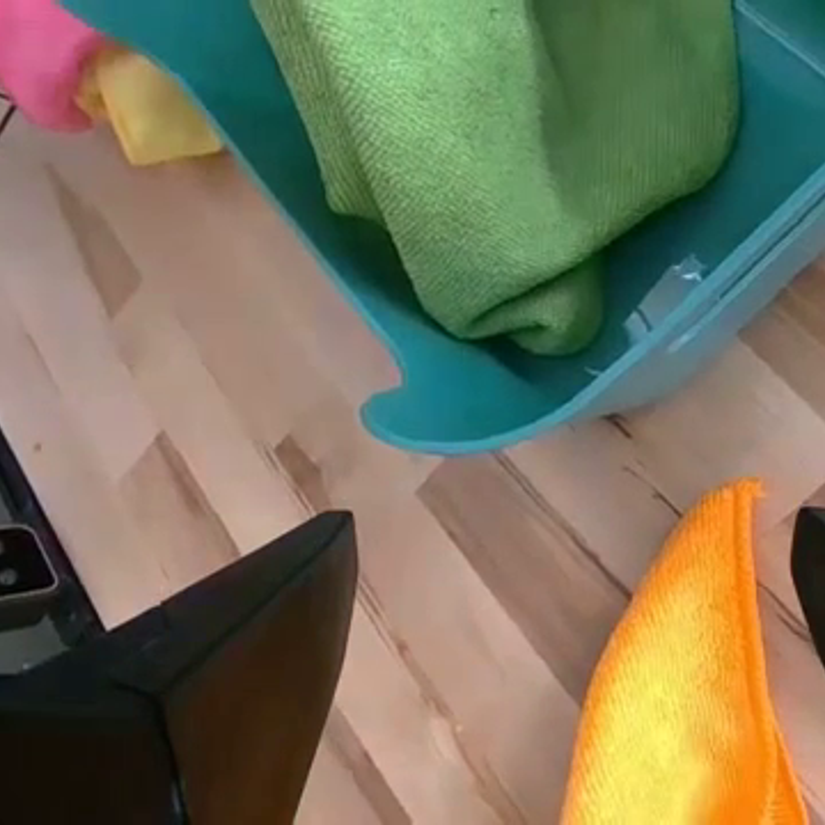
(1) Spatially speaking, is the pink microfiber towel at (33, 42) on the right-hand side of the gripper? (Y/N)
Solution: N.
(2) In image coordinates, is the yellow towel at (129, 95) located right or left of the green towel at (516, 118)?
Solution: Left.
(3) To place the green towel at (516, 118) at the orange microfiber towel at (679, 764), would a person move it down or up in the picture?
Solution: Down.
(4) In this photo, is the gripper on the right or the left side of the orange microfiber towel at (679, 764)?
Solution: Left.
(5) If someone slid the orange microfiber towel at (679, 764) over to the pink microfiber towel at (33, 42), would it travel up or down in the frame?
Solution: Up.
